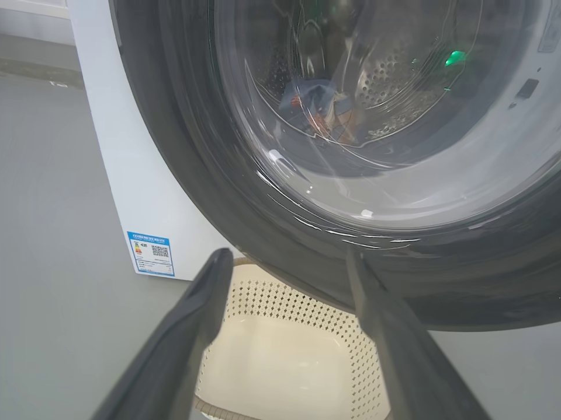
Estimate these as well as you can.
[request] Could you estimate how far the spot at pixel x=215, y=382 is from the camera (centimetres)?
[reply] Depth: 44.7 cm.
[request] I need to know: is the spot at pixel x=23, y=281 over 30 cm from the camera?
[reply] yes
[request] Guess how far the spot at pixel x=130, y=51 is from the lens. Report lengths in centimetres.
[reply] I'd estimate 26.0 cm.
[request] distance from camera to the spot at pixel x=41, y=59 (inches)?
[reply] About 35.2 in.
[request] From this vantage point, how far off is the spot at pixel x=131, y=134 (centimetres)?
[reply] That's 34.6 cm.
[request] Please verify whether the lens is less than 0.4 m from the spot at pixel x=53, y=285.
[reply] no
